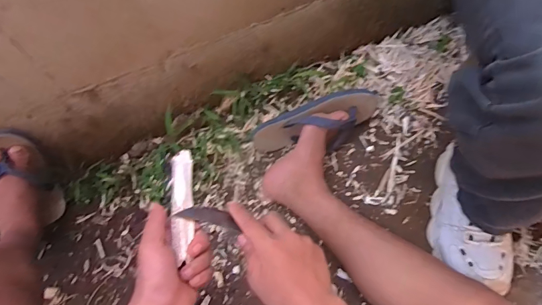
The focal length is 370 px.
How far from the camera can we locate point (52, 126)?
0.693 m

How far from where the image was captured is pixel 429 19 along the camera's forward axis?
844 mm

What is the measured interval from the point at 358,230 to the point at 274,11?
39.9 centimetres

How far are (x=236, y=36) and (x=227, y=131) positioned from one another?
20.0 cm

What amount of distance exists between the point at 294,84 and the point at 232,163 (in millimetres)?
218

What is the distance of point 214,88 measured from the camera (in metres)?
0.769

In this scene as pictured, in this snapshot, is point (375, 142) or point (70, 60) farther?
point (375, 142)

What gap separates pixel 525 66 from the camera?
249mm

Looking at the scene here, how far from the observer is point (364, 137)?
2.423 ft

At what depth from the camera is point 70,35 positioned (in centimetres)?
55.3

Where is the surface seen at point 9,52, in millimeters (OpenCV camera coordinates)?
(-360, -139, 545)

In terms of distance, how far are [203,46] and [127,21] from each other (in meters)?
0.135

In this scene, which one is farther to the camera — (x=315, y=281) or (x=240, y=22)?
(x=240, y=22)

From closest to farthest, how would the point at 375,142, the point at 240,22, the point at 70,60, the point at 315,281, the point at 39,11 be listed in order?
the point at 315,281 → the point at 39,11 → the point at 70,60 → the point at 240,22 → the point at 375,142

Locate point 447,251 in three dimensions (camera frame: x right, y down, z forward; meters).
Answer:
(0.264, 0.148, 0.545)

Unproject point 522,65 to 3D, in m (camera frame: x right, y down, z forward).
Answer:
(0.178, -0.062, 0.252)

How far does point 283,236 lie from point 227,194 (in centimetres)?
36.9

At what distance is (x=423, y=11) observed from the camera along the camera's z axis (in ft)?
2.692

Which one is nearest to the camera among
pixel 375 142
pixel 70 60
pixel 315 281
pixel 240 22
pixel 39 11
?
pixel 315 281

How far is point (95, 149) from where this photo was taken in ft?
2.545

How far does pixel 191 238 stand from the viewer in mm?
437

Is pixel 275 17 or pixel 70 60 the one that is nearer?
pixel 70 60

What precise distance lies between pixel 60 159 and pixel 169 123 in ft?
0.694
